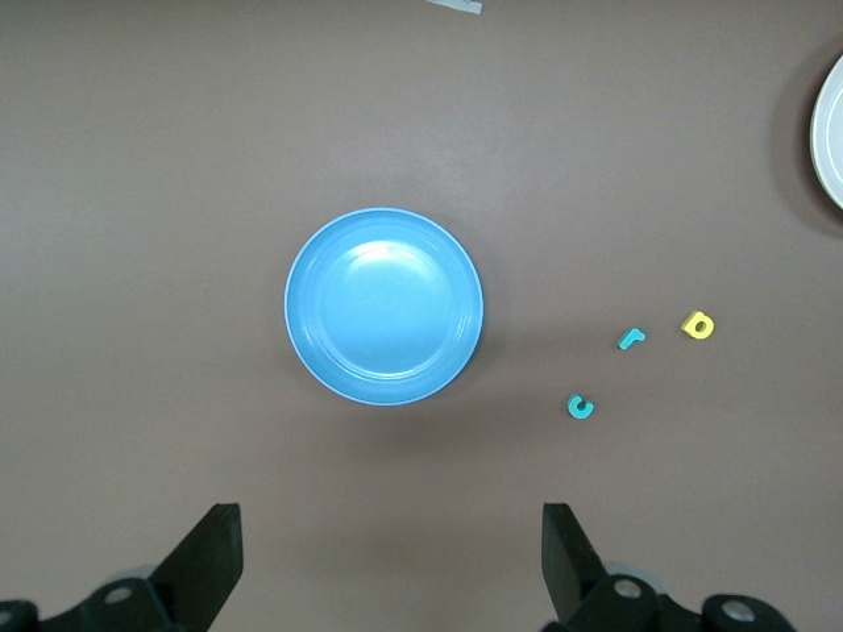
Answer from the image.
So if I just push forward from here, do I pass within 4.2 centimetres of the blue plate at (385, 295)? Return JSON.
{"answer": false}
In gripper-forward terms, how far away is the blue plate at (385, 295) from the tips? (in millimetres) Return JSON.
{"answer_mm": 363}
